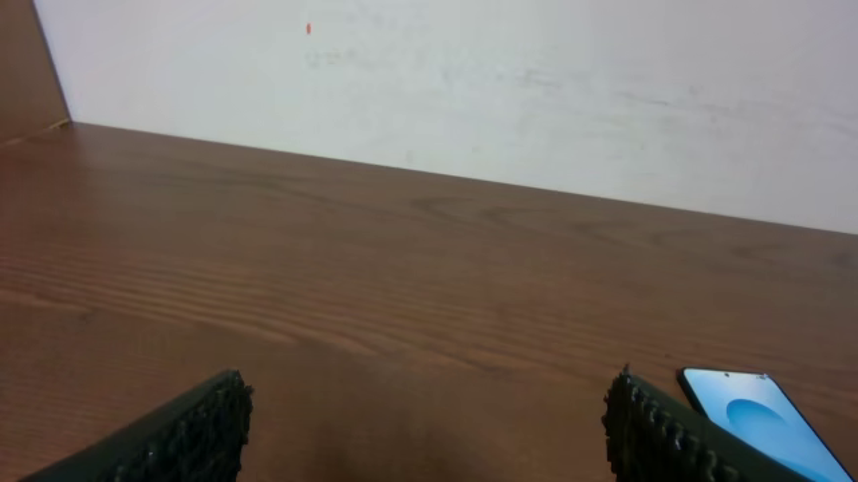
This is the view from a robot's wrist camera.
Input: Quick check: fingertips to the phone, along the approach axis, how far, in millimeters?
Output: 159 mm.
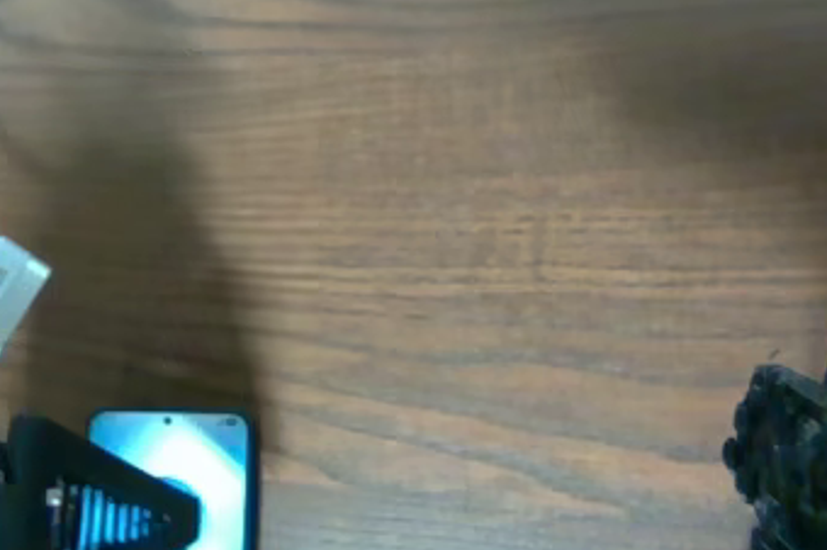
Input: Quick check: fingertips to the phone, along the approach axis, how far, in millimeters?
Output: 184 mm.
